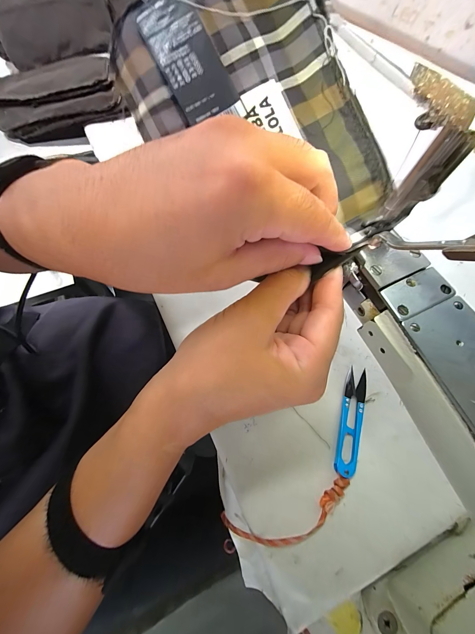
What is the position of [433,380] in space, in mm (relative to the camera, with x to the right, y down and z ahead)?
(107, 35, 139)

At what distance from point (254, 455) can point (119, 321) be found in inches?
10.50

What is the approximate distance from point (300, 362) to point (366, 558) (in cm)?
20.0

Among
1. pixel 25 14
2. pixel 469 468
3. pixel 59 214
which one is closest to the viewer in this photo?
pixel 59 214

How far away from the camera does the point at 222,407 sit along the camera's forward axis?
132 millimetres

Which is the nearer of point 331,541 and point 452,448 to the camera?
point 452,448

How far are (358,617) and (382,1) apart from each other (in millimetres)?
370

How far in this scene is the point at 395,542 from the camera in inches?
8.45

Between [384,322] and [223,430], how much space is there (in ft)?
0.571

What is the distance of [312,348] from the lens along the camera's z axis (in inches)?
5.62

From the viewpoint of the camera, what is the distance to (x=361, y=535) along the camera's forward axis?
0.708 feet

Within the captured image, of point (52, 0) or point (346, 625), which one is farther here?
point (52, 0)

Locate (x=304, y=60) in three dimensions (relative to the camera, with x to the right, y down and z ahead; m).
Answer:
(0.042, -0.161, 0.161)

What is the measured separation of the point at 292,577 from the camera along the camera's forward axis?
0.660 feet

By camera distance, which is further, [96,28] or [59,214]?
[96,28]

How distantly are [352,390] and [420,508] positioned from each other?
4.26 inches

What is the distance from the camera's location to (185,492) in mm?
345

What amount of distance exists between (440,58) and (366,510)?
29.0 centimetres

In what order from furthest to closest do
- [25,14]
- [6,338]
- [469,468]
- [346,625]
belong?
[25,14] > [6,338] > [346,625] > [469,468]

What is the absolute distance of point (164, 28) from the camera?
0.505 ft

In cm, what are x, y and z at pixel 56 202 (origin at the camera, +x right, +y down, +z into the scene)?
(-7.8, -4.9, 11.0)

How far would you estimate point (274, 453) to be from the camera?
238mm

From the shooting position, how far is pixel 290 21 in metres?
0.156
